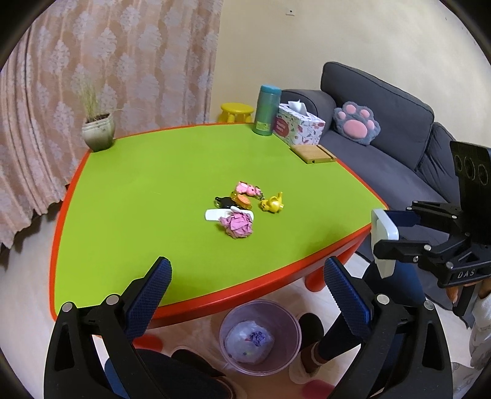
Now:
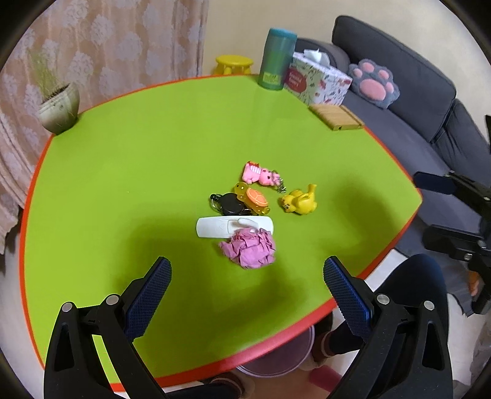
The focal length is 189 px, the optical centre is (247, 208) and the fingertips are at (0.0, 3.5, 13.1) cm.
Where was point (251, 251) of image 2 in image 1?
[237, 221]
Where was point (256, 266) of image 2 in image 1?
[240, 231]
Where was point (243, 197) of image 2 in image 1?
[235, 198]
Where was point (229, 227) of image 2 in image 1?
[226, 215]
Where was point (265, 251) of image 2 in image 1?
[245, 222]
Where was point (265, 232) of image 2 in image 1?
[247, 214]
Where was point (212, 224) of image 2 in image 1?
[215, 213]
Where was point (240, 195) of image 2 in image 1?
[233, 198]
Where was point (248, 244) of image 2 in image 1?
[235, 216]
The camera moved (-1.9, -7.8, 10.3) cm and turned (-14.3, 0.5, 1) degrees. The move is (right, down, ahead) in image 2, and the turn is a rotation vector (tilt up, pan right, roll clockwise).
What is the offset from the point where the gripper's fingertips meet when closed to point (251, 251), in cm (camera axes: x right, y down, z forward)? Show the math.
In image 1: (237, 221)
Lens distortion: small
Without the rotation = (237, 221) rotated by (14.3, -0.5, -1) degrees = (235, 174)
Disparity in y = 174 - 251 = -77 px
Pixels from centre = 174 - 208 = -34 px
Depth = (focal length * move down - pixels from centre * move ahead) / disparity = (189 * (-7.8) - (-34) * 10.3) / (-77) = (-1474.2 - (-350.2)) / (-77) = -1124 / (-77) = 14.6 cm
Right of the camera = (x - centre x) * depth / focal length = (251 - 247) * 14.6 / 189 = 0.3 cm
Down from the camera = (y - centre y) * depth / focal length = (251 - 208) * 14.6 / 189 = 3.3 cm
From the fingertips = (right, down, depth) - fingertips = (0.3, 3.3, 14.6) - (0.0, 3.5, 13.1) = (0.3, -0.2, 1.5) cm
Between the fingers? maybe
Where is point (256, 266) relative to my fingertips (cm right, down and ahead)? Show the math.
In image 1: (240, 231)
Lens distortion: small
Without the rotation = (240, 231) rotated by (14.3, -0.5, -1) degrees = (238, 184)
Disparity in y = 184 - 266 = -82 px
Pixels from centre = 184 - 208 = -24 px
Depth = (focal length * move down - pixels from centre * move ahead) / disparity = (189 * (-7.8) - (-24) * 10.3) / (-82) = (-1474.2 - (-247.2)) / (-82) = -1227 / (-82) = 15.0 cm
Right of the camera = (x - centre x) * depth / focal length = (256 - 247) * 15.0 / 189 = 0.7 cm
Down from the camera = (y - centre y) * depth / focal length = (266 - 208) * 15.0 / 189 = 4.6 cm
From the fingertips = (right, down, depth) - fingertips = (0.7, 4.6, 15.0) - (0.0, 3.5, 13.1) = (0.7, 1.1, 1.9) cm
Between the fingers? maybe
